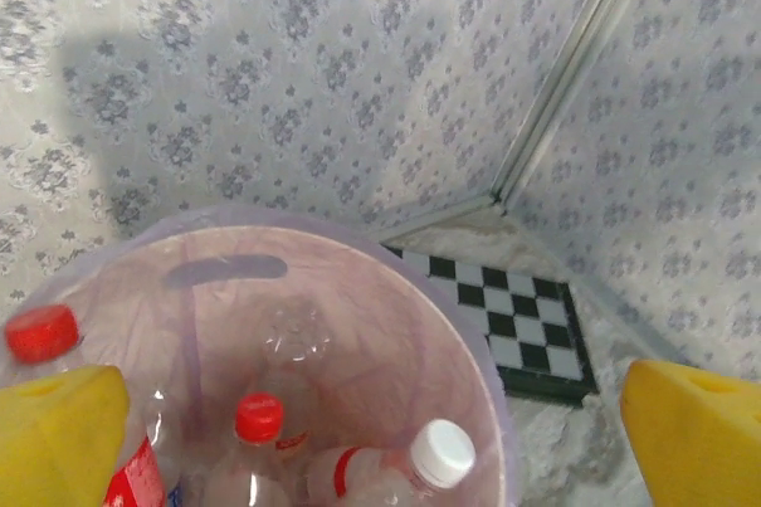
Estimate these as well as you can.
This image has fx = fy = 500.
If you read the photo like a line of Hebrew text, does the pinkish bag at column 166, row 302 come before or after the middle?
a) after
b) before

a)

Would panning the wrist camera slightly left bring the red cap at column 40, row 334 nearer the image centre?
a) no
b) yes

b)

